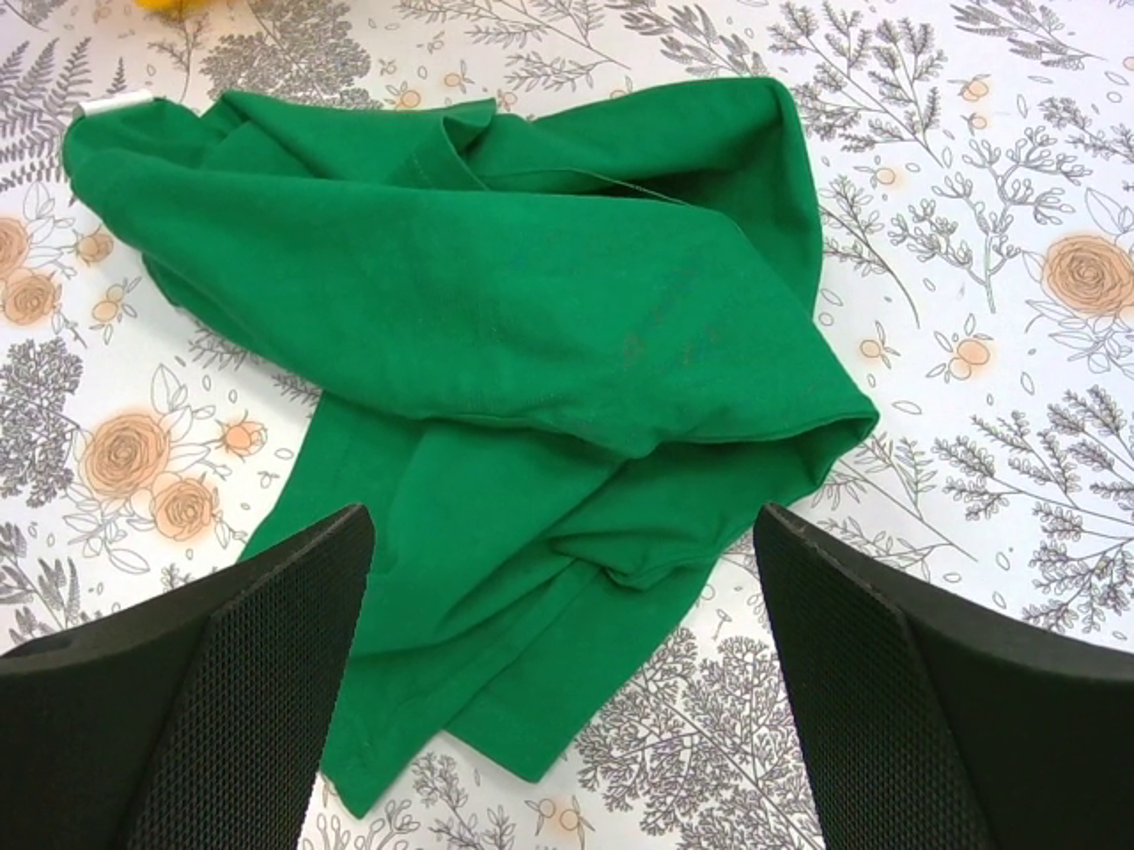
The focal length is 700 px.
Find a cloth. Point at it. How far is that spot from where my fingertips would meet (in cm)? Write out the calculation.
Where the fingertips would meet: at (561, 522), depth ≈ 14.9 cm
Cloth: at (544, 317), depth ≈ 24.0 cm
Ahead = object depth − fingertip depth = 24.0 − 14.9 = 9.1 cm
Right of the fingertips ≈ -0.6 cm
Down from the fingertips ≈ -5.9 cm
Total distance = √(ahead² + right² + down²) = √(9.1² + (-0.6)² + (-5.9)²) = 10.9 cm
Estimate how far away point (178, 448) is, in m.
0.309
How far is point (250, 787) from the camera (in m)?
0.095
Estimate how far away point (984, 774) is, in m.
0.068
